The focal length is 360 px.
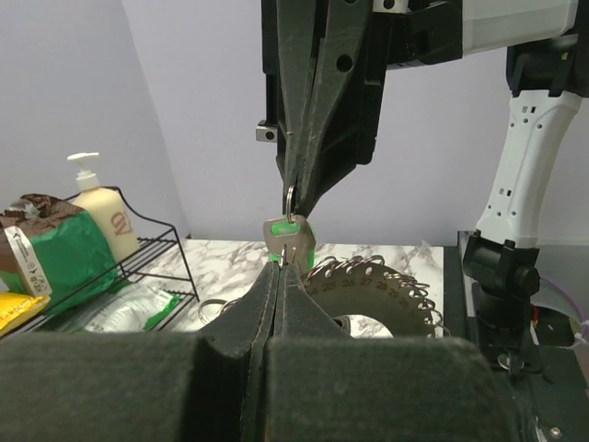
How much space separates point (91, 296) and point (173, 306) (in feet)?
0.455

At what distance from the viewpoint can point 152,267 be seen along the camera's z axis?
90.6 centimetres

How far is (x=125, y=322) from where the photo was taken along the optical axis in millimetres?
553

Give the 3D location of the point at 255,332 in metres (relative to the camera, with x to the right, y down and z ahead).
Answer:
(-0.009, 0.023, 0.078)

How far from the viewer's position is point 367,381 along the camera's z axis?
0.031m

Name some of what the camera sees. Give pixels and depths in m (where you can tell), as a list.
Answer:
- green-headed key (290,236): 0.166 m
- small split ring (290,197)

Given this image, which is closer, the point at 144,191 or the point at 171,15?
the point at 171,15

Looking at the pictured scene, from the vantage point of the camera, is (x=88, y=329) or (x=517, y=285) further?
(x=88, y=329)

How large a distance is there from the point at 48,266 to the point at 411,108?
690mm

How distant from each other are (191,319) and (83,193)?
291 mm

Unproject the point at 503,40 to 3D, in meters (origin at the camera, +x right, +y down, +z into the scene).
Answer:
(0.200, -0.179, 0.345)

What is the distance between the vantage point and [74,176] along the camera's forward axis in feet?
2.401

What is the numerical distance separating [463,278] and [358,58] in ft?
1.940

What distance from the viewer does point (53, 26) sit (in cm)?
68.1

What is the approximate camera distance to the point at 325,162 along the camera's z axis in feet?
0.668

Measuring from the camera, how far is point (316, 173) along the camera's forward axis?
0.172 meters

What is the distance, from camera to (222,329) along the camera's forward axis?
8.1 cm
